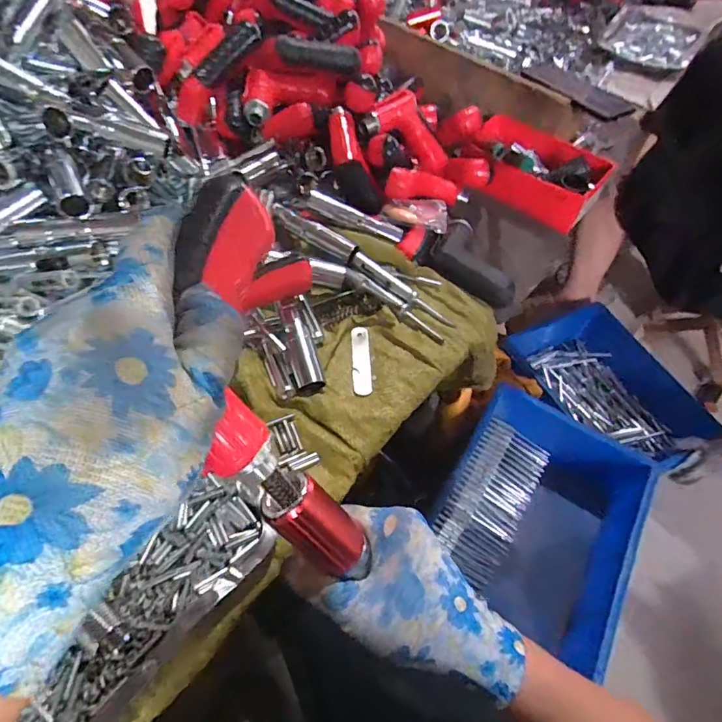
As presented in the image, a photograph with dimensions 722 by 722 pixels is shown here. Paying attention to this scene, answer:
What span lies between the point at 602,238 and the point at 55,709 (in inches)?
44.65

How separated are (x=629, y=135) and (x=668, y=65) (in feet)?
0.954

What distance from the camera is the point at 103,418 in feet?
0.498

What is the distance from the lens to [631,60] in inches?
36.77

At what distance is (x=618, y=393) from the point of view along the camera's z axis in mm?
1204

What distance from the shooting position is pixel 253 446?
0.222 m

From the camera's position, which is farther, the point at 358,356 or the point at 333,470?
the point at 358,356

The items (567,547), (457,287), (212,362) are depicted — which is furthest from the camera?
(567,547)

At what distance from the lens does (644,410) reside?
3.847 ft

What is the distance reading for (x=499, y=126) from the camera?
2.273 feet

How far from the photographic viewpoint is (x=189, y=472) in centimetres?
17.2

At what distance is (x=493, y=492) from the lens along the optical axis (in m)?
0.897

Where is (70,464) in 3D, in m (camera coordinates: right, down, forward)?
(-0.087, 0.031, 0.146)

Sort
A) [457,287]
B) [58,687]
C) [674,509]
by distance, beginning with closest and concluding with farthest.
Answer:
[58,687] < [457,287] < [674,509]

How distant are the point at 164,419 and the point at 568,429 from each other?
85.5 cm

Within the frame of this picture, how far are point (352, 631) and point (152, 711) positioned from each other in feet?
0.604

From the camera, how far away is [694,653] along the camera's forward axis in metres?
1.053

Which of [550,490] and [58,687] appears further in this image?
[550,490]

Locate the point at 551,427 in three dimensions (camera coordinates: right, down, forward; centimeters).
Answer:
(35.5, 12.4, 90.2)

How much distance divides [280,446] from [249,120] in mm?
381

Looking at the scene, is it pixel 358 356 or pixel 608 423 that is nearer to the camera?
pixel 358 356

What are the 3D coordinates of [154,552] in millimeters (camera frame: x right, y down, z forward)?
(-163, 151, 381)

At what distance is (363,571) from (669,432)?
1105 millimetres
